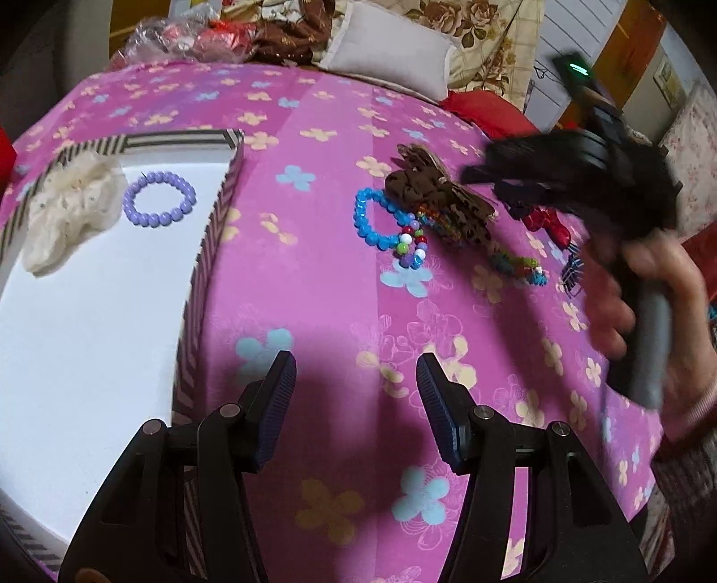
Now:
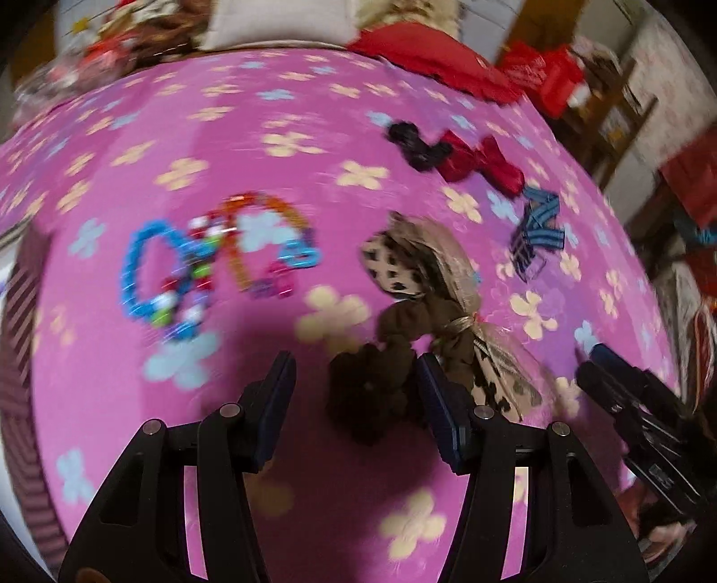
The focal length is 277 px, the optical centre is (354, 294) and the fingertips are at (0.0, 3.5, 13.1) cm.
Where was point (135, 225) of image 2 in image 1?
[350, 186]
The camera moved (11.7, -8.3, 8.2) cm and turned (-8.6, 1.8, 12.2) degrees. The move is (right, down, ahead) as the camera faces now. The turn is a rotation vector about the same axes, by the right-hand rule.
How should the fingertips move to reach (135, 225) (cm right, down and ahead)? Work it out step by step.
Match in image 1: (350, 186)
Lens distortion: too large to triangulate
Depth ≈ 14.5 cm
Right of the camera ≈ -15.4 cm
Down from the camera ≈ -4.8 cm
Offset = (right, down, depth) − fingertips = (-15.4, -4.8, 14.5) − (0.0, 3.5, 13.1) = (-15.4, -8.3, 1.4) cm
Is that point where the fingertips would close? no
